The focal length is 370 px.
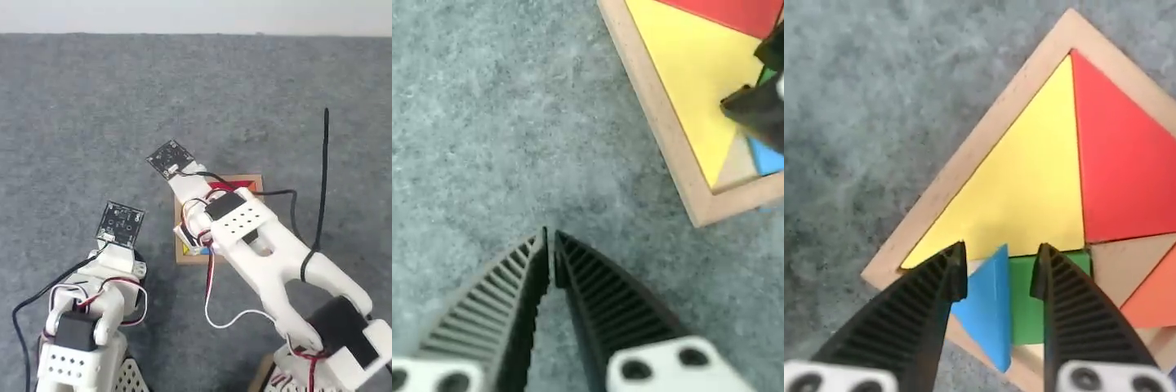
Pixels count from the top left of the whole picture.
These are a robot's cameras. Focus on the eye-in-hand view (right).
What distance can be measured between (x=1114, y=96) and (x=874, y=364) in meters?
0.110

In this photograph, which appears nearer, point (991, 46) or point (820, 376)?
point (820, 376)

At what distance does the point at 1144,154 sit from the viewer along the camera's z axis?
132mm

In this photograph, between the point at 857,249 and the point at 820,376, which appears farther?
the point at 857,249

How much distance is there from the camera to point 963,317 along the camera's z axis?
5.28 inches

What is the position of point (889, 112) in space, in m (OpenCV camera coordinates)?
(-0.034, -0.031, 0.138)

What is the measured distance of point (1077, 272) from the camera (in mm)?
106

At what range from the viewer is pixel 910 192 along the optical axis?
142 millimetres

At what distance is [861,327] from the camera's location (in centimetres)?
8.5

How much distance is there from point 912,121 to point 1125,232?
3.51 inches

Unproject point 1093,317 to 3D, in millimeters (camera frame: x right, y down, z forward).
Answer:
(28, 30, 91)

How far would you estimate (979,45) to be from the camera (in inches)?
5.35

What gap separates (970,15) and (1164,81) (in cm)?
7.5

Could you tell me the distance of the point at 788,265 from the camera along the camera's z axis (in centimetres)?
14.5

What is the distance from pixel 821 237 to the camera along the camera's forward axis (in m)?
0.143

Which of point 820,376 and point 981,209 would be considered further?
point 981,209

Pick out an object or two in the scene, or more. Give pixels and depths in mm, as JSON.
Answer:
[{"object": "yellow triangle", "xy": [1014, 188], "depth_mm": 135}, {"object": "blue triangle", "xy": [987, 310], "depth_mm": 129}, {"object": "tan square", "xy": [1132, 265], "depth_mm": 140}, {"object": "square wooden tray", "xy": [972, 159], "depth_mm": 133}, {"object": "red triangle", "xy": [1136, 172], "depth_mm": 133}]

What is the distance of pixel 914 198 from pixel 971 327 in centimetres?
5.1
